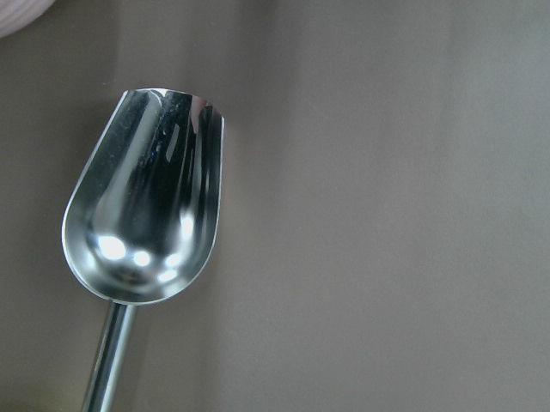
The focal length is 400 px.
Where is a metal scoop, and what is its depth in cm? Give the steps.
Pixel: (140, 222)
Opposite edges: (64, 215), (193, 279)
Size in pixels = √((193 - 64)² + (279 - 215)²) = 144 px
Real size ≈ 9.1 cm
Depth = focal length × real size / size in pixels = 400 × 9.1 / 144 = 25.3 cm
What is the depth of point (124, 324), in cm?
25.4
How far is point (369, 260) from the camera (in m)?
0.294
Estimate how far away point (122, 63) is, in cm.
27.8
